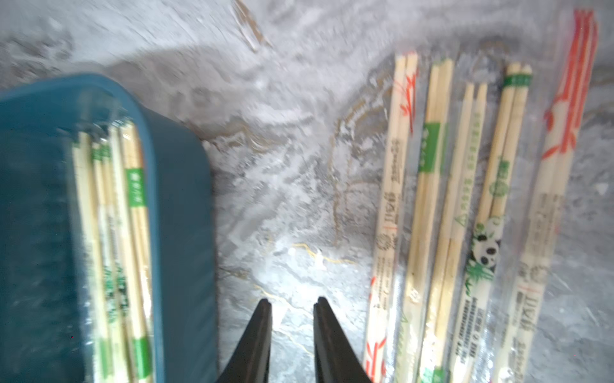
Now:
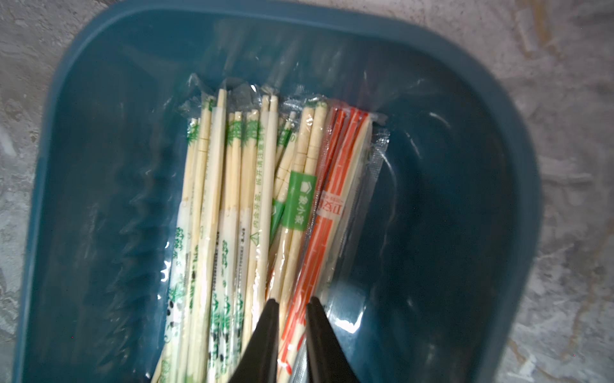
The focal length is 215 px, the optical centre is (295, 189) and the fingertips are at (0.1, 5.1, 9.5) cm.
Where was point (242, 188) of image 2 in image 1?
[106, 191]
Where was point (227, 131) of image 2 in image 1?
[92, 157]
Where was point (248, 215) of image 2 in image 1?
[113, 208]
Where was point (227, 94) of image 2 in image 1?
[88, 134]
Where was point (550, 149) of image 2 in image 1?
[284, 105]
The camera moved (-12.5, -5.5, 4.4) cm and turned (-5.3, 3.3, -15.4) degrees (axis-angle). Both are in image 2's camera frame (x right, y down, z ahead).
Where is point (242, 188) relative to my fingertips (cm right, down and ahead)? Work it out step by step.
In image 1: (106, 191)
Lens distortion: small
Without the rotation = (106, 191) rotated by (5.3, -3.3, 15.4) degrees = (89, 115)
Shift in x = 89 - 242 = -153 px
Pixels from centre = 89 - 295 = -206 px
Depth = (focal length * move right - pixels from centre * move ahead) / shift = (215 * (-12.5) - (-206) * 4.4) / (-153) = (-2687.5 - (-906.4)) / (-153) = -1781.1 / (-153) = 11.6 cm
Right of the camera = (x - centre x) * depth / focal length = (242 - 295) * 11.6 / 215 = -2.9 cm
Down from the camera = (y - centre y) * depth / focal length = (188 - 189) * 11.6 / 215 = -0.1 cm
From the fingertips = (right, down, depth) - fingertips = (-2.9, -0.1, 11.6) - (0.1, 5.1, 9.5) = (-3.0, -5.2, 2.1) cm
Would the fingertips close on that exact spot? no
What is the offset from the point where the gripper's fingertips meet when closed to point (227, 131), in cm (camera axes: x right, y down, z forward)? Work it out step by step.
In image 1: (92, 157)
Lens distortion: small
Without the rotation = (92, 157) rotated by (5.3, -3.3, 15.4) degrees = (81, 74)
Shift in x = 81 - 227 = -146 px
Pixels from centre = 81 - 295 = -214 px
Depth = (focal length * move right - pixels from centre * move ahead) / shift = (215 * (-12.5) - (-214) * 4.4) / (-146) = (-2687.5 - (-941.6)) / (-146) = -1745.9 / (-146) = 12.0 cm
Right of the camera: about -3.8 cm
Down from the camera: about -3.0 cm
From the fingertips = (right, down, depth) - fingertips = (-3.8, -3.0, 12.0) - (0.1, 5.1, 9.5) = (-3.9, -8.1, 2.5) cm
Would the fingertips close on that exact spot? no
